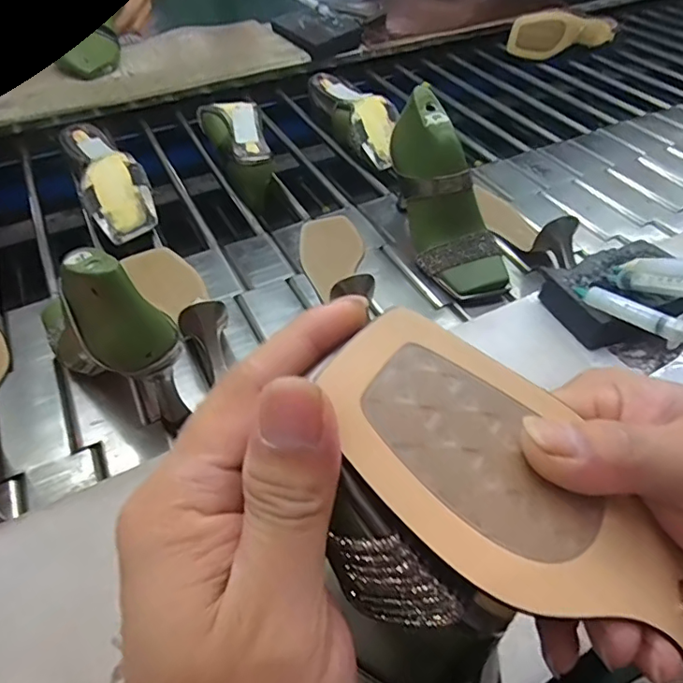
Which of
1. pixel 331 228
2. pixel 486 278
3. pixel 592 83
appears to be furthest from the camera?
pixel 592 83

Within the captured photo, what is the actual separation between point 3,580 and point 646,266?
1.804ft

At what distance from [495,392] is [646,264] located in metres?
0.372

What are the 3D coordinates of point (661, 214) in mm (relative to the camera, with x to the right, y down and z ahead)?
(425, -168, 707)

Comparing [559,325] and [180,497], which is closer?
[180,497]

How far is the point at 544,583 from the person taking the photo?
14.8 cm

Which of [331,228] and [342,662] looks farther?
[331,228]

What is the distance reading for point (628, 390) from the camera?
19.7cm

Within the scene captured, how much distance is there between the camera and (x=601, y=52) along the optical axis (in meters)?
1.134

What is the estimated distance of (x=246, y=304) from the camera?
1.956 ft

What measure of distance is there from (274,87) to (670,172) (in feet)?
2.286

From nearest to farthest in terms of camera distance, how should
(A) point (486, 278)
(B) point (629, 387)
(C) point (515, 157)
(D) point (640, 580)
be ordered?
(D) point (640, 580) < (B) point (629, 387) < (A) point (486, 278) < (C) point (515, 157)

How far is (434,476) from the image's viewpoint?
0.498ft

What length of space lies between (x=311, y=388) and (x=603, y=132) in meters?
0.927

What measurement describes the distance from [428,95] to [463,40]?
69.2 centimetres

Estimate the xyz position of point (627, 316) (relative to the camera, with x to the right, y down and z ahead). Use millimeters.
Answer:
(232, -20, 432)

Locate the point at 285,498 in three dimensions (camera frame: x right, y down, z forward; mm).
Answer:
(-14, 38, 130)

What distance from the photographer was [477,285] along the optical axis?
0.587 m

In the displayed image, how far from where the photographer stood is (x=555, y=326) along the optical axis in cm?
49.3

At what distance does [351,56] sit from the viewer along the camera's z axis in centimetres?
104.1

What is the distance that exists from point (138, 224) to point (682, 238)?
0.665m

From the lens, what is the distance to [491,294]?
23.06 inches

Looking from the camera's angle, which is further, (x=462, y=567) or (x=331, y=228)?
(x=331, y=228)
